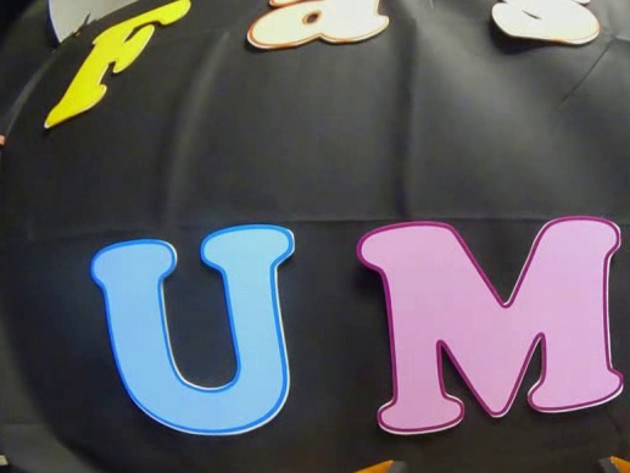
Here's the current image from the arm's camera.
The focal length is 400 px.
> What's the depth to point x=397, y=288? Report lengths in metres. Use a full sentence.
Measured from the camera, point x=397, y=288 is 0.458 metres away.
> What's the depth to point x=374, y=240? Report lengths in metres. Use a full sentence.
Measured from the camera, point x=374, y=240 is 0.472 metres away.
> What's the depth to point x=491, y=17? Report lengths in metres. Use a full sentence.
Measured from the camera, point x=491, y=17 is 0.516 metres away.
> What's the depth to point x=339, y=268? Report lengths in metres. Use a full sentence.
Measured from the camera, point x=339, y=268 is 0.478 metres away.
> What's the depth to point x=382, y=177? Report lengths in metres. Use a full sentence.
Measured from the camera, point x=382, y=177 is 0.487 metres away.
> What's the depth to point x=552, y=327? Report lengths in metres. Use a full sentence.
Measured from the camera, point x=552, y=327 is 0.410 metres away.
